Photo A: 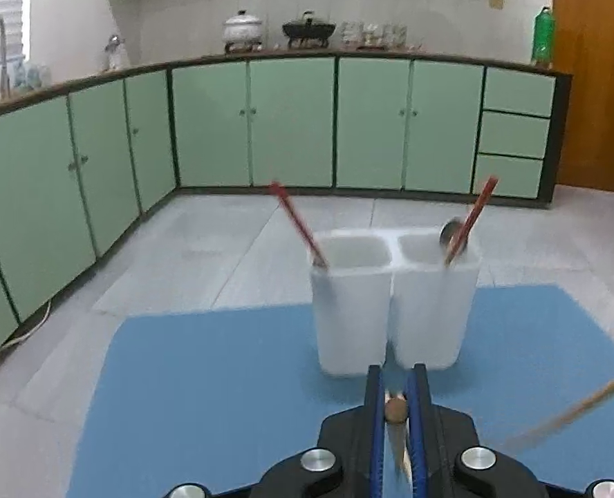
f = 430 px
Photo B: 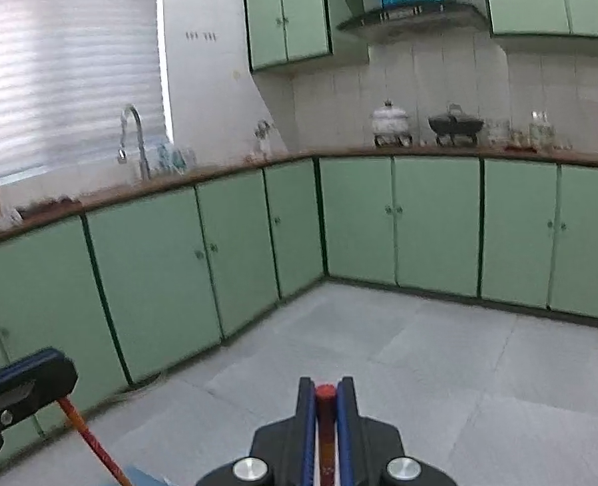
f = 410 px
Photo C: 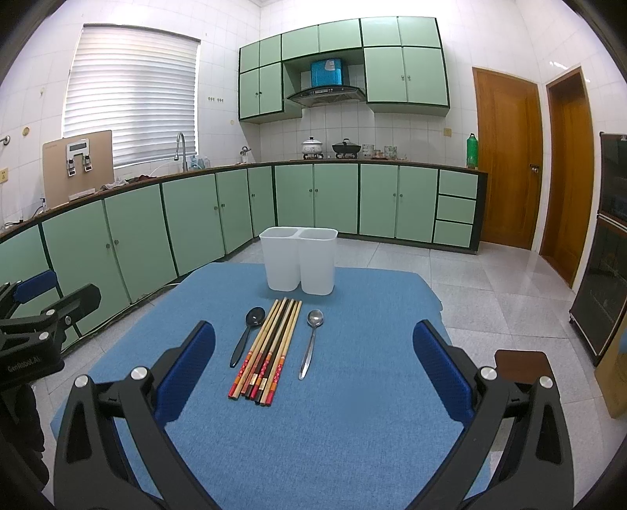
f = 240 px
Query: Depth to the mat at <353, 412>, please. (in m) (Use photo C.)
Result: Relative to the camera, the mat at <353, 412> sits at a depth of 0.24 m.
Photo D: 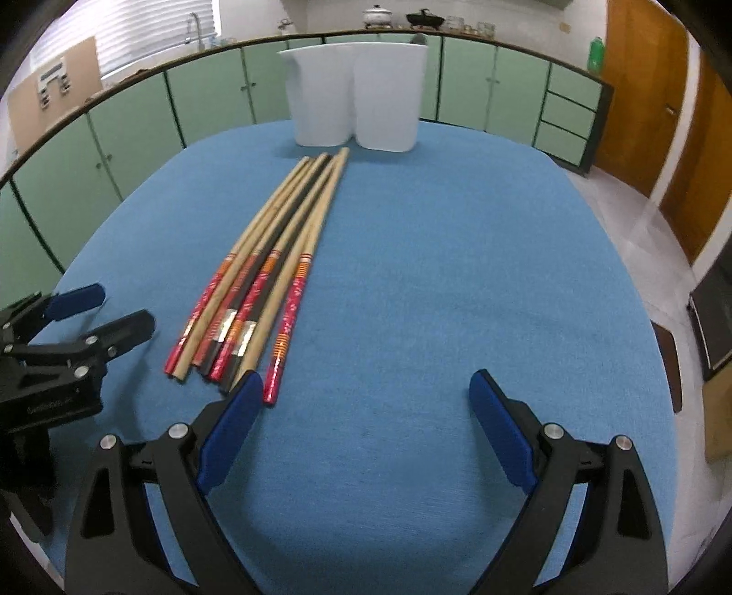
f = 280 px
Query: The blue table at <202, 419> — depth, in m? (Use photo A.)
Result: The blue table at <202, 419> lies at roughly 0.35 m from the camera.
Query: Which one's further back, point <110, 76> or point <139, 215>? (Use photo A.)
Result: Depth comparison of point <110, 76> and point <139, 215>: the farther is point <139, 215>.
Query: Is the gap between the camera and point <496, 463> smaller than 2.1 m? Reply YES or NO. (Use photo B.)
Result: YES.
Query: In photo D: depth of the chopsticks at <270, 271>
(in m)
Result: The chopsticks at <270, 271> have a depth from the camera of 0.16 m.
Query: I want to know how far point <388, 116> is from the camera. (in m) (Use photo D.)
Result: From where the picture was taken, point <388, 116> is about 0.24 m away.
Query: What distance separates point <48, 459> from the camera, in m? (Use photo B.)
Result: The picture puts point <48, 459> at a depth of 1.08 m.
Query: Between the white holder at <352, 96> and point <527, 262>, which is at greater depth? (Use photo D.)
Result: Comparing how far the white holder at <352, 96> and point <527, 262> are from the camera, the farther is the white holder at <352, 96>.
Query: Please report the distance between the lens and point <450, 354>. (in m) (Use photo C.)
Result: From the lens, point <450, 354> is about 0.07 m away.
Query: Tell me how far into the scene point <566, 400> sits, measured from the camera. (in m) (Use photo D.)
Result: The picture puts point <566, 400> at a depth of 0.11 m.
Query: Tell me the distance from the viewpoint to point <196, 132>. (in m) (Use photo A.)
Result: The distance from the camera to point <196, 132> is 2.24 m.
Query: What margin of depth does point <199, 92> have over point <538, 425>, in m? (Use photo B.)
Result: Taking point <538, 425> as the reference, point <199, 92> is farther away by 1.20 m.
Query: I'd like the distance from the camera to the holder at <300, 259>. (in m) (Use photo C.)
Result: The picture puts the holder at <300, 259> at a depth of 0.47 m.
